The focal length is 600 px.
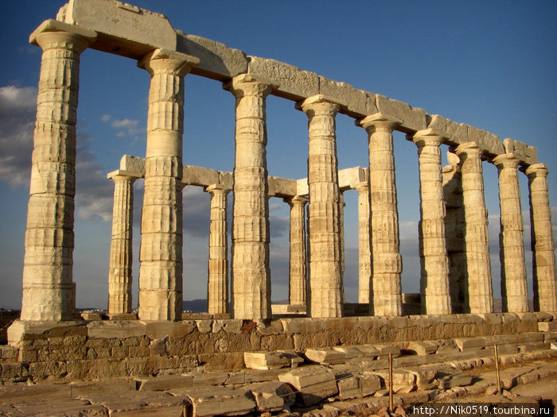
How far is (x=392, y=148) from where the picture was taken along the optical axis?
2067 cm

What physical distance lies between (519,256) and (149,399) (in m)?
19.2

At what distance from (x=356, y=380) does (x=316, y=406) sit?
50.8 inches

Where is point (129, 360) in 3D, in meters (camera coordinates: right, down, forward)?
(-3.29, 3.35, 13.12)

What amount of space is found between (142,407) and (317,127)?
11.0 metres

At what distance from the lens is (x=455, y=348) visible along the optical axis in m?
19.3

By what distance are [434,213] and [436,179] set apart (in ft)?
4.13

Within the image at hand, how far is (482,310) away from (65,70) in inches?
676

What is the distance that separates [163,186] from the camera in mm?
14758

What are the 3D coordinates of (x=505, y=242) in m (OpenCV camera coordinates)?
(9.71, 1.46, 25.44)

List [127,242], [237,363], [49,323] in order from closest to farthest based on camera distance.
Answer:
[49,323], [237,363], [127,242]

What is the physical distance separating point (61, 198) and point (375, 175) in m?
10.8

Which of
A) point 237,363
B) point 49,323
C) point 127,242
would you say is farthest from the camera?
point 127,242

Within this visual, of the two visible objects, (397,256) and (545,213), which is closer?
(397,256)

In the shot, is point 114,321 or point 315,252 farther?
point 315,252

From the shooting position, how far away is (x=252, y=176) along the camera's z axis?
16578mm

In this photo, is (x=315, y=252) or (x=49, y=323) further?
(x=315, y=252)

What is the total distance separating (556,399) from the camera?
47.5 feet

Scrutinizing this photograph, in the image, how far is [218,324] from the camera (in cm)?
1466

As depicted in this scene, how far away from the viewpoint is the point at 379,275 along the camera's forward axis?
774 inches

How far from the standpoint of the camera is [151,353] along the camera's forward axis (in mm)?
13492

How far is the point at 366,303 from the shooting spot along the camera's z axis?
86.0 ft

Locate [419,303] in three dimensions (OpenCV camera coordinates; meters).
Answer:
(6.59, 4.42, 27.77)
